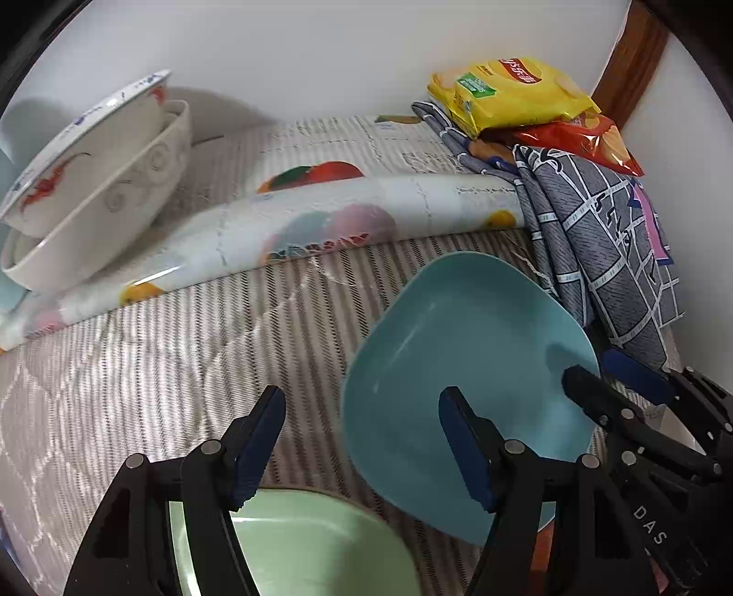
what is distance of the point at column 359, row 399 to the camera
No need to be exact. 12 cm
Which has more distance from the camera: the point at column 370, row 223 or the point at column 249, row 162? the point at column 249, row 162
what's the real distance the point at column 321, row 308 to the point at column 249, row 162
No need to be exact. 16 cm
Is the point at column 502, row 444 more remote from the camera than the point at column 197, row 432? no
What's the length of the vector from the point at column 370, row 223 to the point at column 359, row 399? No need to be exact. 10 cm
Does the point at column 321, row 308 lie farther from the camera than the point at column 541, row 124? no
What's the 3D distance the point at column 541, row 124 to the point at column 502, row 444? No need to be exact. 31 cm
